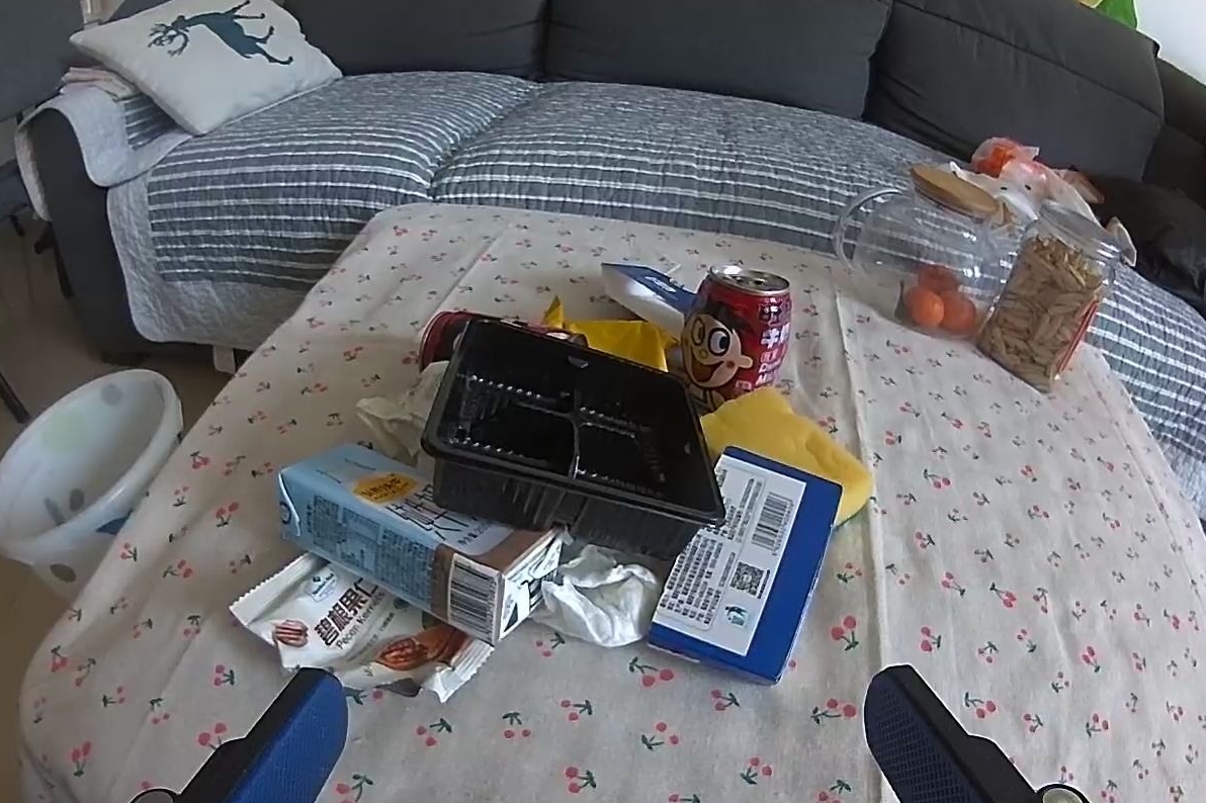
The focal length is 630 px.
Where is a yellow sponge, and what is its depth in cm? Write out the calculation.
Pixel: (758, 420)
Opposite edges: (717, 409), (871, 492)
Size in the image = √((871 - 717)² + (492 - 409)²) = 175 px
Physical size ≈ 9.2 cm
Distance = focal length × physical size / size in the image = 630 × 9.2 / 175 = 33.1 cm
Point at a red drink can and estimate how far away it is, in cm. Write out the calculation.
Pixel: (736, 329)
Opposite edges: (682, 334), (788, 340)
Size in the image = √((788 - 682)² + (340 - 334)²) = 106 px
Physical size ≈ 6.2 cm
Distance = focal length × physical size / size in the image = 630 × 6.2 / 106 = 36.8 cm
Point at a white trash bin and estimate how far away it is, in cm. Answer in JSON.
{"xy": [78, 470], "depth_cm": 39.8}
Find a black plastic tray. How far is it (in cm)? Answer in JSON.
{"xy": [544, 434], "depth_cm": 26.3}
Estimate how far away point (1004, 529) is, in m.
0.322
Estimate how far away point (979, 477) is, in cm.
35.2
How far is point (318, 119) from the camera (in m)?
0.654
